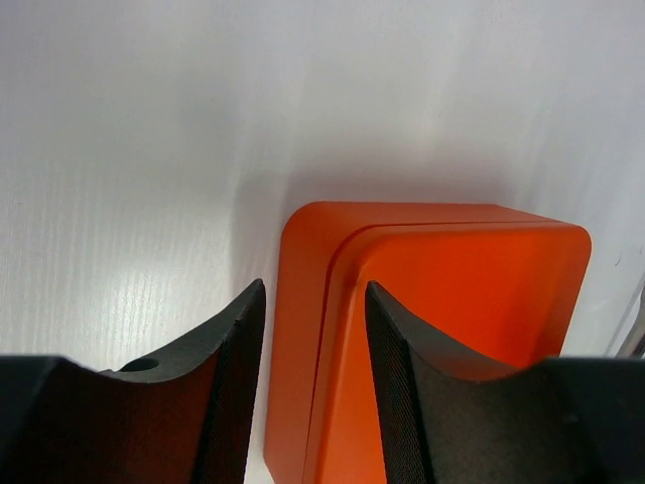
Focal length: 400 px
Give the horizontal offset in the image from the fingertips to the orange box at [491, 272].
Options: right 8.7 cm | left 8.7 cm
right 8.7 cm
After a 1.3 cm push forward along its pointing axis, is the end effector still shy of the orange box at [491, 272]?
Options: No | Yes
Yes
